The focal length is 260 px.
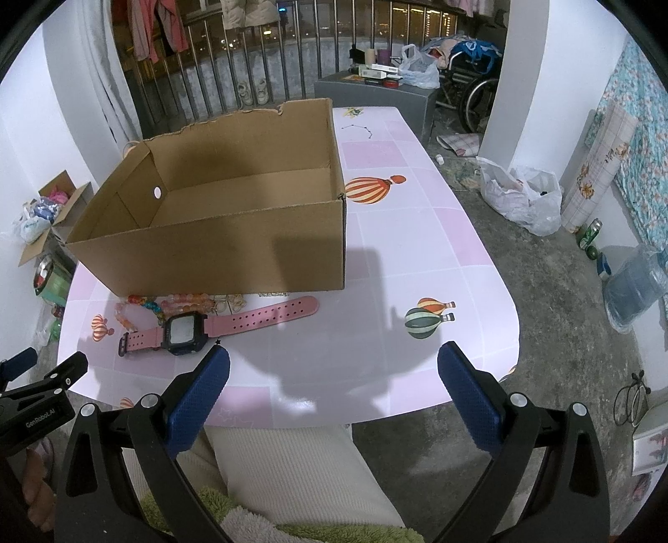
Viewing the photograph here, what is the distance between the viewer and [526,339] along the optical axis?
656 mm

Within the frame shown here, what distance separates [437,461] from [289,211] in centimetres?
71.2

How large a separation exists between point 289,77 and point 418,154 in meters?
1.99

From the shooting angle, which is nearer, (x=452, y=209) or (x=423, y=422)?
(x=452, y=209)

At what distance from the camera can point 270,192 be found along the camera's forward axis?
336mm

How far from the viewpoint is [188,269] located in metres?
0.21

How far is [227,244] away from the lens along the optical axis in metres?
0.18

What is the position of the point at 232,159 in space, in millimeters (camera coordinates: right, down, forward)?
(-147, -174, 336)

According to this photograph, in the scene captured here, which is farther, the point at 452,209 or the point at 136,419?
the point at 452,209

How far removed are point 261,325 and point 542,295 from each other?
39.80 inches

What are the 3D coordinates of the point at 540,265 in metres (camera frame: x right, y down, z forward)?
(0.876, -0.046, 0.813)

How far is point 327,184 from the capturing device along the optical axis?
340mm

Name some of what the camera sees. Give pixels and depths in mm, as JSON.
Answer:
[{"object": "pink checked tabletop", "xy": [418, 259], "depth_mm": 262}, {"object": "open cardboard box", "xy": [234, 247], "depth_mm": 185}, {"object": "pink-strapped digital watch", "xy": [209, 327], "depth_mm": 221}]

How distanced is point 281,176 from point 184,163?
0.16 meters

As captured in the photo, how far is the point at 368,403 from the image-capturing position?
0.19 metres

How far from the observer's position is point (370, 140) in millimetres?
411

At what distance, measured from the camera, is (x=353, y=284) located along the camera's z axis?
0.25 m

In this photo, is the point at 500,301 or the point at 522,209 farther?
the point at 522,209
